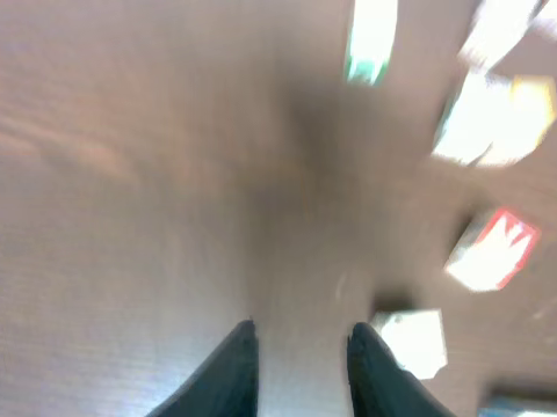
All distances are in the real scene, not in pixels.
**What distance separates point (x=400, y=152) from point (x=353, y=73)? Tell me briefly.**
approx 71 mm

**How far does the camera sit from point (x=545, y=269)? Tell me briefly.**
Depth: 252 mm.

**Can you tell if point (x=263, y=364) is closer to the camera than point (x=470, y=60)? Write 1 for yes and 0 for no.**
1

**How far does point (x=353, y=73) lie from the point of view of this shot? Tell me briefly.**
284 mm.

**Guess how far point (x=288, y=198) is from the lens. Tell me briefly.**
256 mm.

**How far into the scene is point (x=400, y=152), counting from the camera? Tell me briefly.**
That's 269 mm.

